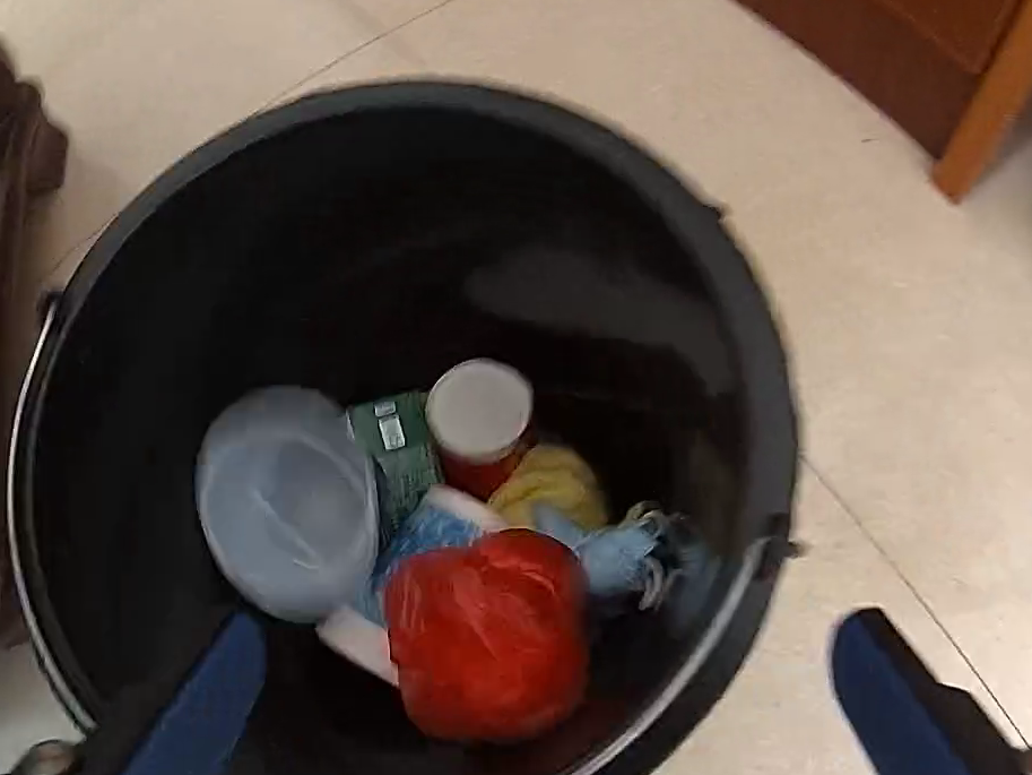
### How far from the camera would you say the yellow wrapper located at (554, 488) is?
33.9 cm

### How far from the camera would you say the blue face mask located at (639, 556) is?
26.3 cm

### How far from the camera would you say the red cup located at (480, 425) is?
34.1 cm

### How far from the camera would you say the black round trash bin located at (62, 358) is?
19.6 cm

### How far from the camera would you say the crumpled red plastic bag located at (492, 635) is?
21.8 cm

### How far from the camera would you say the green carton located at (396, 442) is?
33.5 cm

